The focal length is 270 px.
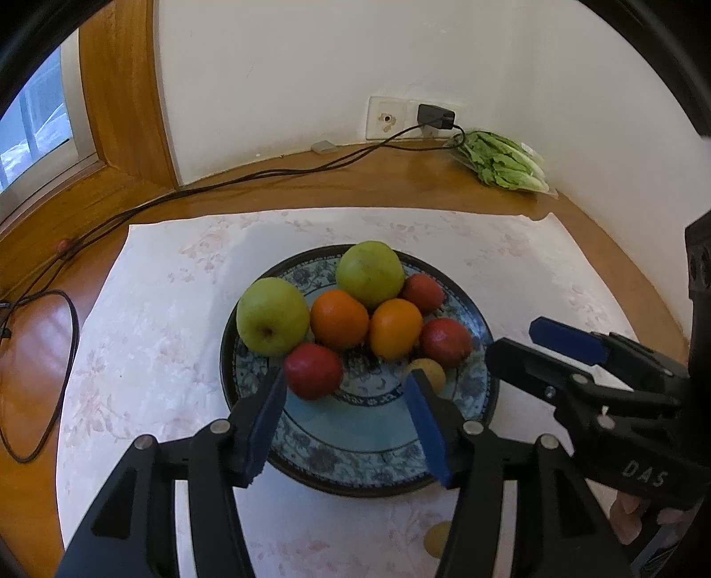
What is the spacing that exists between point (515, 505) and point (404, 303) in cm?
15.6

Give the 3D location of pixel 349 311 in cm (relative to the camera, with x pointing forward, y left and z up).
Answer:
(15.4, -0.2, -0.4)

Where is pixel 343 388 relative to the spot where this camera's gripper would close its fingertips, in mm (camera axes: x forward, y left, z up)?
(26, 2, -15)

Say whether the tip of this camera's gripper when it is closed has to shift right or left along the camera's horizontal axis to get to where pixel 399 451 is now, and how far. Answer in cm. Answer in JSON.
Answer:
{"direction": "right", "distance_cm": 2.9}

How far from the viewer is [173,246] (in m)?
0.23

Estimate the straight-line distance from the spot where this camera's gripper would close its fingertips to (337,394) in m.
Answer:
0.03

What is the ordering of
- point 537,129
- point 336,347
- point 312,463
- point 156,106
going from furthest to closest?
1. point 537,129
2. point 156,106
3. point 336,347
4. point 312,463

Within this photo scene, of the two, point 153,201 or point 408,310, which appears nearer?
point 408,310

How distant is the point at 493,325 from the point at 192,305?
238 millimetres

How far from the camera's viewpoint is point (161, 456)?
0.06 metres

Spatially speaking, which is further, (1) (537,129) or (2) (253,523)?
(1) (537,129)

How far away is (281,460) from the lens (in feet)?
0.38

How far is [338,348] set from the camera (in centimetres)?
15.7

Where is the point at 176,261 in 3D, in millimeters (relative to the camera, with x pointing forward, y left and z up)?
(215, 157, 40)

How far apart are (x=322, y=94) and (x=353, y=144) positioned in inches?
4.62

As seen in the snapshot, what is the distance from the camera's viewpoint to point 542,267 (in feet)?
0.84

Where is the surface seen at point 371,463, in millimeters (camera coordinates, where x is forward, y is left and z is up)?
(127, -13, -83)

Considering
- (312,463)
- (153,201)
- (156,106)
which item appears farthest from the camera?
(153,201)

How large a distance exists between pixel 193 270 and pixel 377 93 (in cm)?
42.2

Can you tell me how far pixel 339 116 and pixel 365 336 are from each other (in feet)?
1.30

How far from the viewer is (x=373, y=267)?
16.5 cm

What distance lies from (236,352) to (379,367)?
8.8cm

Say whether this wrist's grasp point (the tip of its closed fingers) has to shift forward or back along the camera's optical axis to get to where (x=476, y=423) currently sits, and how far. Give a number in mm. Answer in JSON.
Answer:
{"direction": "back", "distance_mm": 56}

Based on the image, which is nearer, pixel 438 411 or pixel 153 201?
pixel 438 411

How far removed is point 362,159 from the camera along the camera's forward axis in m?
0.39

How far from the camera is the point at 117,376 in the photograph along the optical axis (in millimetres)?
141

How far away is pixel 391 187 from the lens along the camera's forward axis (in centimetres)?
33.6
